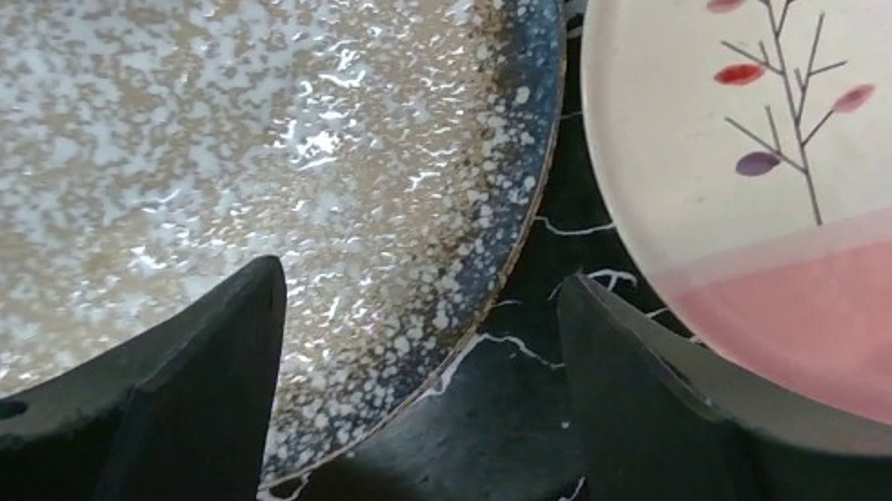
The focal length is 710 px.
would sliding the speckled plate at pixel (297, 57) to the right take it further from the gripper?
No.
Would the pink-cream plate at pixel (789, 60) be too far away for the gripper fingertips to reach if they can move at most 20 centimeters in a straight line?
No.
